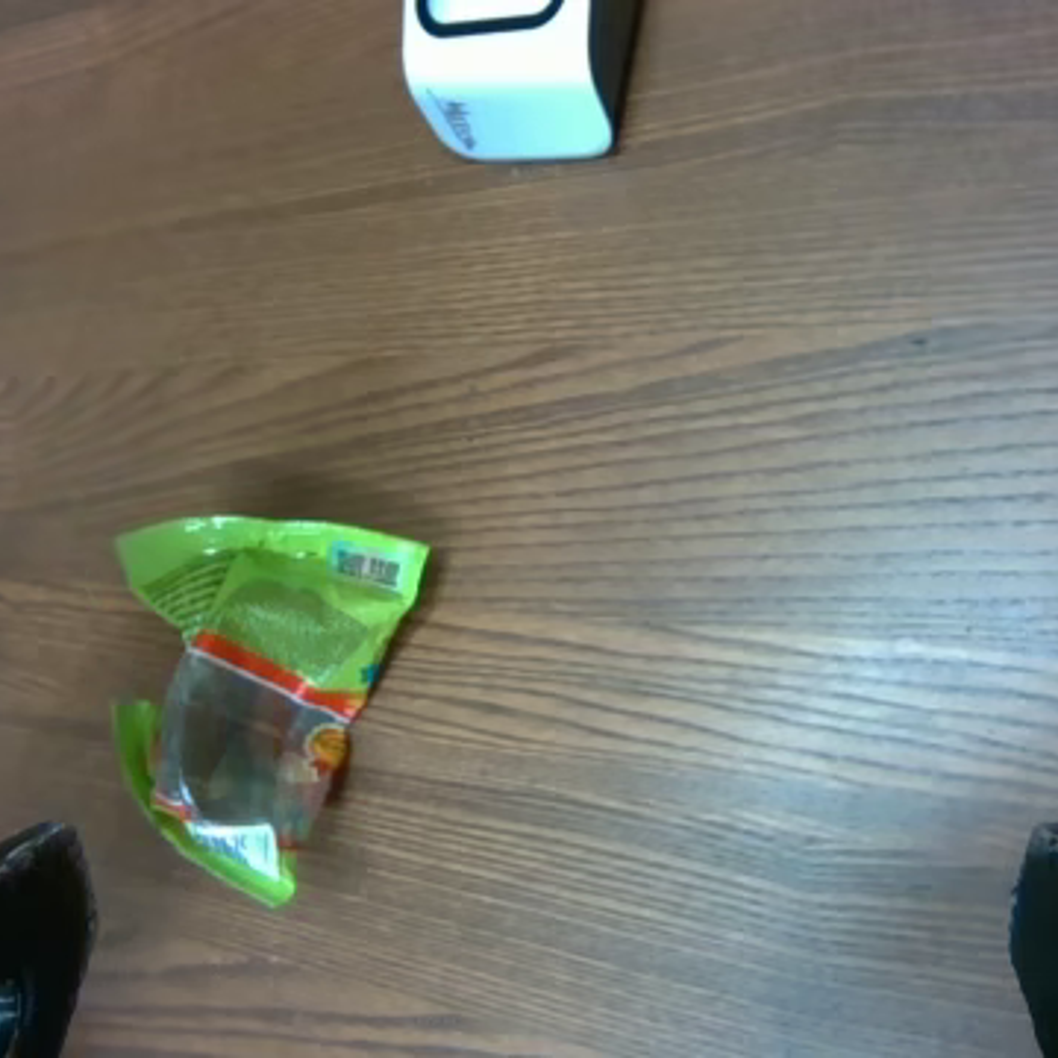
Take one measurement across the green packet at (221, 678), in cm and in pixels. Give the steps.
Actual size ≈ 13.8 cm
Edge pixels: (159, 829), (285, 525)
Apparent size = √((285 − 159)² + (829 − 525)²) = 329 px
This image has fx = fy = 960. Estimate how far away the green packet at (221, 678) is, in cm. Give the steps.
Depth = focal length × actual size / apparent size = 960 × 13.8 / 329 = 40.3 cm
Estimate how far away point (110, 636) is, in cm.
50.3
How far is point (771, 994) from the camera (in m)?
0.34
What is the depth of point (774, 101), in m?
0.41
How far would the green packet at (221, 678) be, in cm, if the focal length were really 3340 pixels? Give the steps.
Depth = focal length × actual size / apparent size = 3340 × 13.8 / 329 = 140.1 cm
